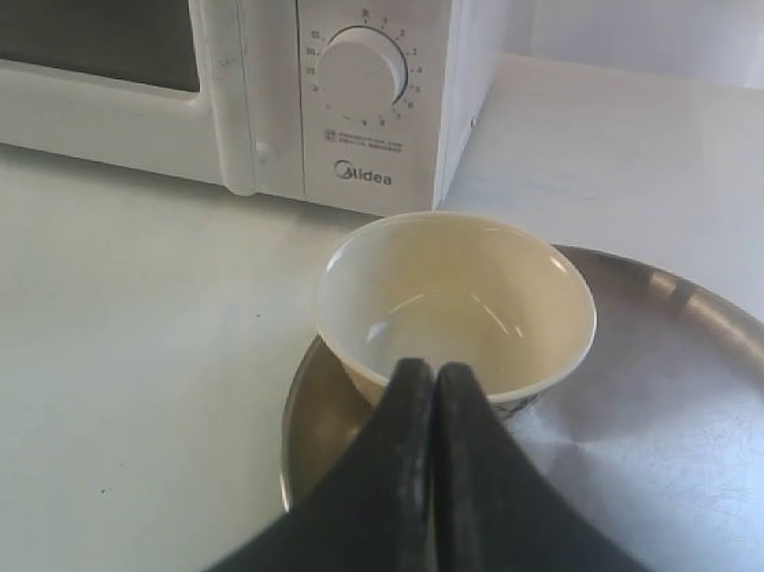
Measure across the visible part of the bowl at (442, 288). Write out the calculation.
Real size ≈ 12.5 cm
Edges: (315, 299), (594, 325)
Size in the image = √((594 - 315)² + (325 - 299)²) = 280 px
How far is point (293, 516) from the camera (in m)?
0.071
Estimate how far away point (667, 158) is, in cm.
56.1
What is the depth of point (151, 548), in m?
0.257
